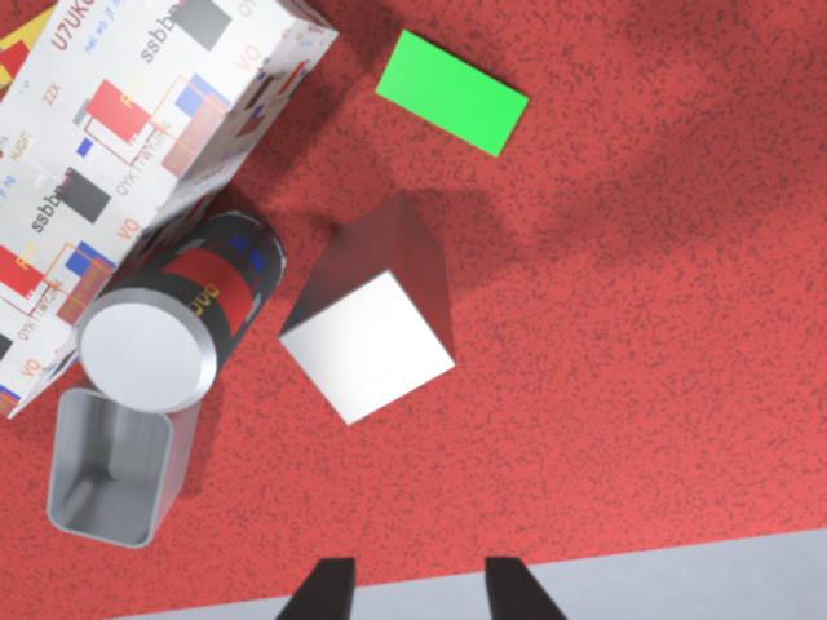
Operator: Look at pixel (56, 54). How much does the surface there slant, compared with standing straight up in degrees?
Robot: 90
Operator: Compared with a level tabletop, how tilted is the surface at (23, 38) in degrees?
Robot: 1
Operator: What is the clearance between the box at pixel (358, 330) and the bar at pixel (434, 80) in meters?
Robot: 0.04
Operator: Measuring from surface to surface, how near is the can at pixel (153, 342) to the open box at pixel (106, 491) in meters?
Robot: 0.06
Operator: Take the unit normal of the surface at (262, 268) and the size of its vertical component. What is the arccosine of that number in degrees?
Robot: 90
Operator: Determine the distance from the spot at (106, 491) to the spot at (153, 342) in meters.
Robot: 0.23
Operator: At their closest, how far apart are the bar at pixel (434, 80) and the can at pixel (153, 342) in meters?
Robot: 0.09
